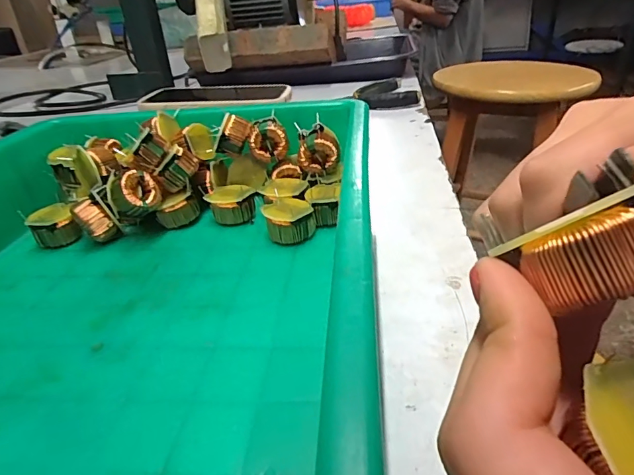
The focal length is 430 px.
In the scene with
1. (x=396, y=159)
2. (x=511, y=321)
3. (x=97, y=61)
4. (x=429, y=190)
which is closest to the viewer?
(x=511, y=321)

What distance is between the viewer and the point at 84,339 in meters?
0.197

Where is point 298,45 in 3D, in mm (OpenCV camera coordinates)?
(-26, -270, 602)

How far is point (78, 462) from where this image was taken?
0.145 m

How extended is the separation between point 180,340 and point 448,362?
0.115 m

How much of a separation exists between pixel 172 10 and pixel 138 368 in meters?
1.339

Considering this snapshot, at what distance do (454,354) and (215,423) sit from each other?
3.77 inches

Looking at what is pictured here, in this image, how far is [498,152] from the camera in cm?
217.1

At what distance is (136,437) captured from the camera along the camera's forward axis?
15.1 centimetres

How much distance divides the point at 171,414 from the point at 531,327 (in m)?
0.132

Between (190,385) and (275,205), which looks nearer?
(190,385)

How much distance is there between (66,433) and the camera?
0.154m

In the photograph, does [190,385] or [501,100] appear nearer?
[190,385]

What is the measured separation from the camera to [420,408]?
0.505ft

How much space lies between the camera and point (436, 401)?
0.511ft

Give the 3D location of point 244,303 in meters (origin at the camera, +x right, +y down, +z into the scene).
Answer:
(-0.036, 0.033, 0.212)

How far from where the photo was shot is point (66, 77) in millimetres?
1146

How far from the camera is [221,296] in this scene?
21.8 centimetres

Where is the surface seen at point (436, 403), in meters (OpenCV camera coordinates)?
(0.043, 0.060, 0.155)

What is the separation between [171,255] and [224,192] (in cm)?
5.4

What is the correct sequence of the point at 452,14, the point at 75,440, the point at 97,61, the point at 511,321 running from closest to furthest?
the point at 511,321 → the point at 75,440 → the point at 97,61 → the point at 452,14

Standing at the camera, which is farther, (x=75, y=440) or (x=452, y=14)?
(x=452, y=14)

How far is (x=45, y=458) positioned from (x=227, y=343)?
7.4 cm
